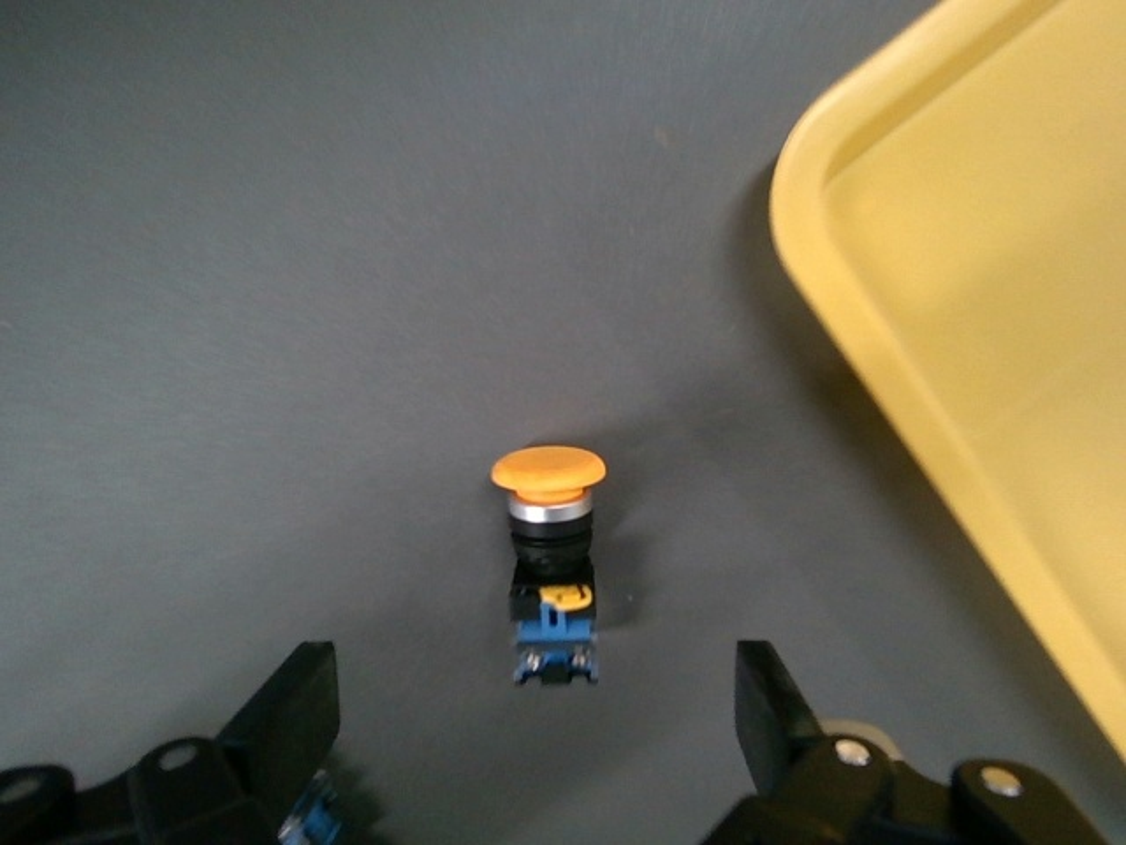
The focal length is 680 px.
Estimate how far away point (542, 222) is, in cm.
23.3
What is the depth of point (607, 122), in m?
0.225
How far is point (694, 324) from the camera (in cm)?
24.0
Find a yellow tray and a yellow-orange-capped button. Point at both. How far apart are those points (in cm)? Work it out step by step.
Yellow tray: at (947, 198), depth ≈ 22.7 cm
Yellow-orange-capped button: at (541, 474), depth ≈ 22.5 cm
Offset in the image plane ≈ 16.5 cm
Depth offset = 22.7 − 22.5 = 0.2 cm
Total distance = √(offset in the image plane² + depth offset²) = √(16.5² + 0.2²) = 16.5 cm
